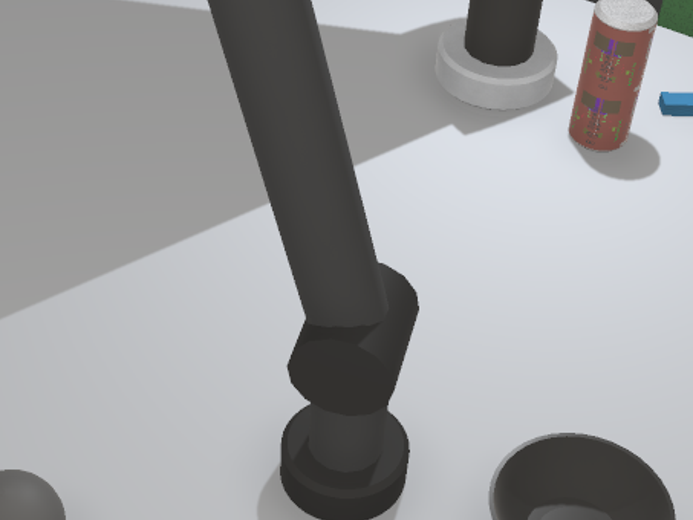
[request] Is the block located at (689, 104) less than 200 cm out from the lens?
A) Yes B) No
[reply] A
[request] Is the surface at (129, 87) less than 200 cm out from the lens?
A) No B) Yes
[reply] B
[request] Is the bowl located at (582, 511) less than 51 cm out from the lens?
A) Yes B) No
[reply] B
